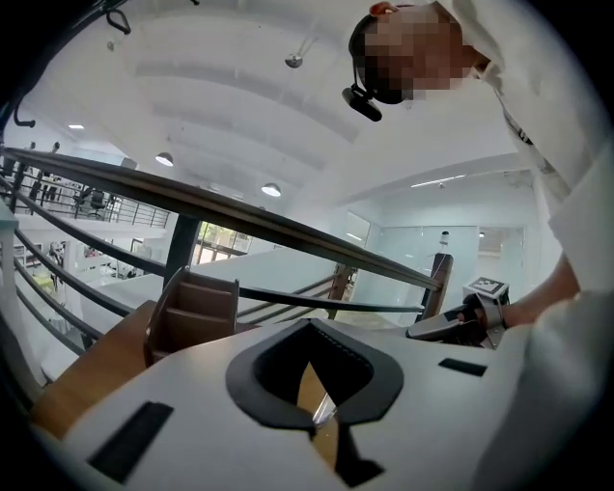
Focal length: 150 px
Q: Please tell me whether the spot at pixel (409, 149) or the spot at pixel (213, 246) is farther from the camera.
A: The spot at pixel (213, 246) is farther.
Q: So which is further, the spot at pixel (417, 310) or the spot at pixel (298, 267)?
A: The spot at pixel (298, 267) is deeper.
Q: Please tell me the depth of the spot at pixel (308, 263) as seen from the camera. In feet, please.
A: About 7.2 ft from the camera.
Q: Please report the distance between the lens and the spot at pixel (398, 180). In feet, please.
A: I'd say 5.4 ft.
Q: What's the camera depth reading for the spot at pixel (254, 138) (feet)?
A: The spot at pixel (254, 138) sits about 10.9 ft away.
Q: How far is the spot at pixel (308, 263) located from the spot at pixel (398, 180) (feet)?
A: It's about 5.6 ft.
